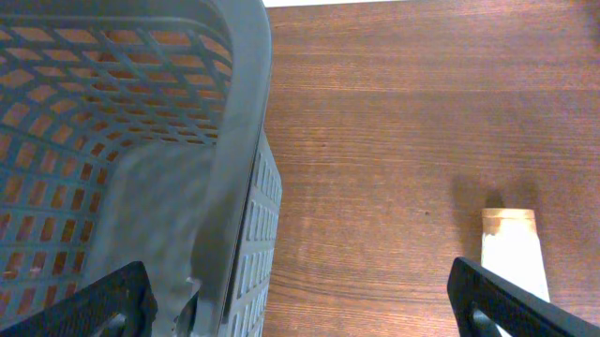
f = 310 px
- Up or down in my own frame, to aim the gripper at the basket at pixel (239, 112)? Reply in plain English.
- It's up in the gripper's frame.
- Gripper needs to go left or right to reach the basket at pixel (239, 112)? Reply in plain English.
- I'm going with left.
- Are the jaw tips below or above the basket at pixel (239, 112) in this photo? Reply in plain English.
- In the photo, the jaw tips are below the basket at pixel (239, 112).
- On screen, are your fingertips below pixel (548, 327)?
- No.
